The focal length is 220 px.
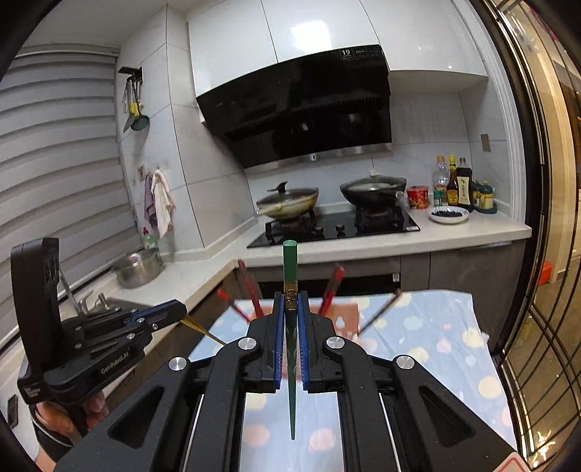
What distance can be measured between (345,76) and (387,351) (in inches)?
38.27

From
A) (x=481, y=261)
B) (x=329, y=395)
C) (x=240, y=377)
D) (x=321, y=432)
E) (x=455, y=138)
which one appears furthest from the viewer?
(x=455, y=138)

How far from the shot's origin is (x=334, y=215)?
48.14 inches

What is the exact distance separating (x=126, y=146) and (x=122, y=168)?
13.1 cm

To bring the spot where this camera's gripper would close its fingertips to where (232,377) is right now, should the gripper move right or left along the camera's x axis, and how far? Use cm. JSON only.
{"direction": "left", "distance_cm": 1.9}

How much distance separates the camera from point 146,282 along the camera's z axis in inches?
33.76

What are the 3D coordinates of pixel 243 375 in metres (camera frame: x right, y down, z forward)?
(-0.016, 0.043, 0.064)

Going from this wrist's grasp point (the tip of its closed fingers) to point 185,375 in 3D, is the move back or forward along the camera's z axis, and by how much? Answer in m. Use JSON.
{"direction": "back", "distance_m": 0.073}

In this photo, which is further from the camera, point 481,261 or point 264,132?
point 264,132

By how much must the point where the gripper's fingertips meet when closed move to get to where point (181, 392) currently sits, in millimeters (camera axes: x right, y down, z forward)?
(-34, 8, -79)

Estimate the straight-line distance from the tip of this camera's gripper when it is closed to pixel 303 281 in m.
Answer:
0.78

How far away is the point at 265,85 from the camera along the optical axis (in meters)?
0.81

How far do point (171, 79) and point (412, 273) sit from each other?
134.5 cm

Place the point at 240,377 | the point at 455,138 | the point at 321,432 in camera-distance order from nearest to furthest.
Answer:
the point at 240,377 < the point at 321,432 < the point at 455,138

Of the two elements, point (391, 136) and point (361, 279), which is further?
point (391, 136)

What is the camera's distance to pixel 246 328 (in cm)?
56.7

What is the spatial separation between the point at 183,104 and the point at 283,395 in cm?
117.5

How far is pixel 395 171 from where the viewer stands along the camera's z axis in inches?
45.21

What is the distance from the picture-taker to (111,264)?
880 millimetres

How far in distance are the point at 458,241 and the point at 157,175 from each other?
127.5 centimetres

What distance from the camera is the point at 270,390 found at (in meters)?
0.06

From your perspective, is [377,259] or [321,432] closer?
[321,432]

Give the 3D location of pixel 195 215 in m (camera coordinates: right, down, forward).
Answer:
(-0.429, -0.129, 0.934)

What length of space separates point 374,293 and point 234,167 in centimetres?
102.7

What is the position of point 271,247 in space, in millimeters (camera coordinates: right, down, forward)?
(-88, 15, 965)

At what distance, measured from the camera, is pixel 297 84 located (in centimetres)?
78.8

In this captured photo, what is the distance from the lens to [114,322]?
0.14 metres
